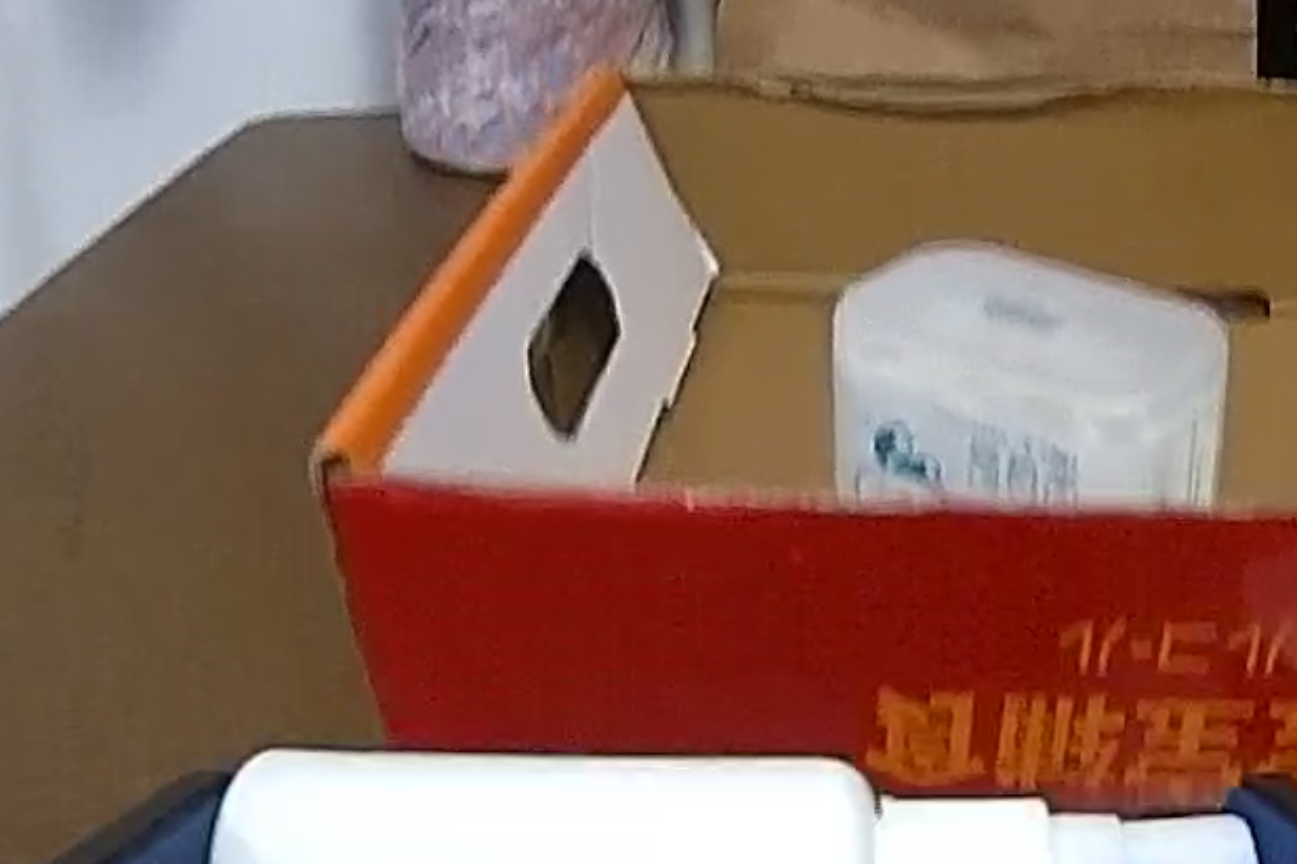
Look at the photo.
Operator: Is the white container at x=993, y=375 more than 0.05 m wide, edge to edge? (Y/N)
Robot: Y
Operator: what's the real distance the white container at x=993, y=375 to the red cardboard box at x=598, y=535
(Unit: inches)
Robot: 3 in
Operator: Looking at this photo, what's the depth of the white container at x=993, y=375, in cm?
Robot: 25 cm
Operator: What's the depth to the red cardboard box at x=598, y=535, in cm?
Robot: 24 cm
